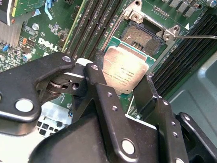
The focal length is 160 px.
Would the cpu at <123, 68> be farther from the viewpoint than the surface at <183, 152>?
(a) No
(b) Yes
b
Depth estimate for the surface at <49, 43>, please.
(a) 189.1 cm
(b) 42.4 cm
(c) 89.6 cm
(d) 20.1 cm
d
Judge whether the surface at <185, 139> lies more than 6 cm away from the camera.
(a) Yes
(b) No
a
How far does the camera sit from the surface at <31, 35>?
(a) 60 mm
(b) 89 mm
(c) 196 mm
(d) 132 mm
c
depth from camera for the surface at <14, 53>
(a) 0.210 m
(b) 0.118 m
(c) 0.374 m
a
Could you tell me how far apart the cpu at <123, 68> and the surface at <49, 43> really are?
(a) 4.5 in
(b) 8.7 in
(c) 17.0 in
a
